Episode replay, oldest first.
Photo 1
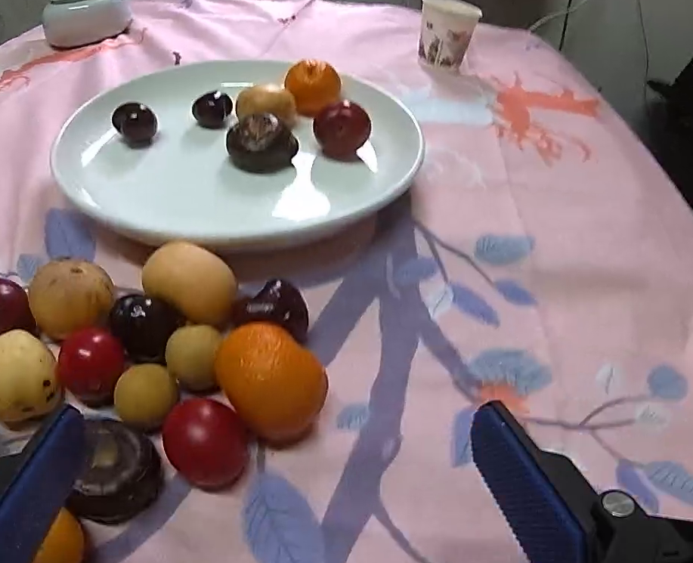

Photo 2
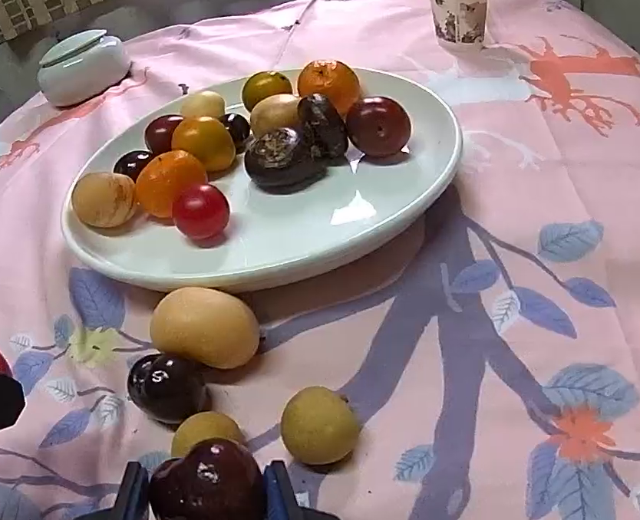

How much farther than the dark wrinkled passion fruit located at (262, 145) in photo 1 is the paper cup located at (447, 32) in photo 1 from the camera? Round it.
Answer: approx. 7 in
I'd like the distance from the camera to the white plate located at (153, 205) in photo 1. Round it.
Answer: approx. 10 in
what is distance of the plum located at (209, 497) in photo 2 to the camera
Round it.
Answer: approx. 4 in
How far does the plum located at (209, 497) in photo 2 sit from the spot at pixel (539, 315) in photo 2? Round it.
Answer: approx. 6 in
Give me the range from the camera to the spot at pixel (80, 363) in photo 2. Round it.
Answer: approx. 8 in
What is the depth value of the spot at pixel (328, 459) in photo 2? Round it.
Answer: approx. 6 in
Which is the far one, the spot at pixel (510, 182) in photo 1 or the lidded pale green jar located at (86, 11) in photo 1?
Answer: the lidded pale green jar located at (86, 11) in photo 1
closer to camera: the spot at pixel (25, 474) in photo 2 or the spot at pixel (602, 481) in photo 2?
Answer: the spot at pixel (602, 481) in photo 2
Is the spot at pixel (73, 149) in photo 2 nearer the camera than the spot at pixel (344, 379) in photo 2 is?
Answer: no
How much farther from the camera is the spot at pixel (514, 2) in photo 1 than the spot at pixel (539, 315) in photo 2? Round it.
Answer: 32 in
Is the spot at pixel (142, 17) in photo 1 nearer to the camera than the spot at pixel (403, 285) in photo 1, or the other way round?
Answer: the spot at pixel (403, 285) in photo 1
